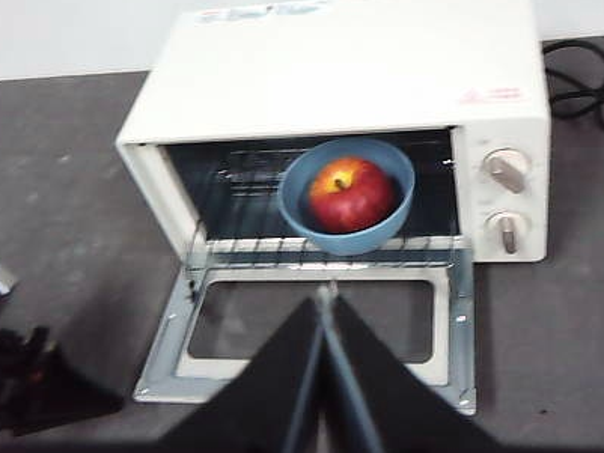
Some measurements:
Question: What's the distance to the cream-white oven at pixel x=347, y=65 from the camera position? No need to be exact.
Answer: About 584 mm

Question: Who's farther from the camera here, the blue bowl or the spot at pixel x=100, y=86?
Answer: The spot at pixel x=100, y=86

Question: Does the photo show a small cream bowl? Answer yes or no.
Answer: No

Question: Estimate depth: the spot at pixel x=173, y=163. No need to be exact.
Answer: About 614 mm

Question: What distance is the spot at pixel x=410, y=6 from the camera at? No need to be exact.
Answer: About 626 mm

